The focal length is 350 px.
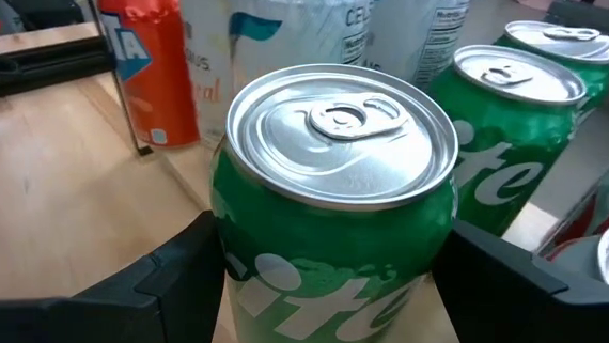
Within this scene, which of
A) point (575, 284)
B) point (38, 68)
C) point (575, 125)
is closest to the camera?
point (575, 284)

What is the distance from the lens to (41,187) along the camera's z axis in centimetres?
30.2

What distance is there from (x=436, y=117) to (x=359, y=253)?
42mm

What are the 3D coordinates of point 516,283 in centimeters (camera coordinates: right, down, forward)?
(4.2, 2.2, 6.8)

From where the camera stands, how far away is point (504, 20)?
3378mm

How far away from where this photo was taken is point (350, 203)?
6.7 centimetres

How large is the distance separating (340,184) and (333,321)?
0.036 metres

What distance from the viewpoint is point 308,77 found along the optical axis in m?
0.097

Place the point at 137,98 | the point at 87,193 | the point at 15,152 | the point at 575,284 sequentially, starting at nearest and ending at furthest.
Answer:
the point at 575,284 → the point at 137,98 → the point at 87,193 → the point at 15,152

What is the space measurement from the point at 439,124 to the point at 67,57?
508mm

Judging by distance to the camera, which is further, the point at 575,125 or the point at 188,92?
the point at 188,92

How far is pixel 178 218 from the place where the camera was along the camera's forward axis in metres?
0.288

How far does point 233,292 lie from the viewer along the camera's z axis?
0.099 m

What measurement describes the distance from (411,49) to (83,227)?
27.2 centimetres

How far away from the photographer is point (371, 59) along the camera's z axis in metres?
0.185

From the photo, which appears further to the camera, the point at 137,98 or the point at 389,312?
the point at 137,98

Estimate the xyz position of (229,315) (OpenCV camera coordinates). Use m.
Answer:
(-0.050, 0.096, 0.231)

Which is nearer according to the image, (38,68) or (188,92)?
(188,92)

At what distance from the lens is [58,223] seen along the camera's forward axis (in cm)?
27.5

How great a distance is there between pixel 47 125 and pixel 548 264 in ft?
1.467

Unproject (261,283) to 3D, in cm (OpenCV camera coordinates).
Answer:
(-1.0, 2.6, 8.1)

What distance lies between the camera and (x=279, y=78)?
0.310 feet

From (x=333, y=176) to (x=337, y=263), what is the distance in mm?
18
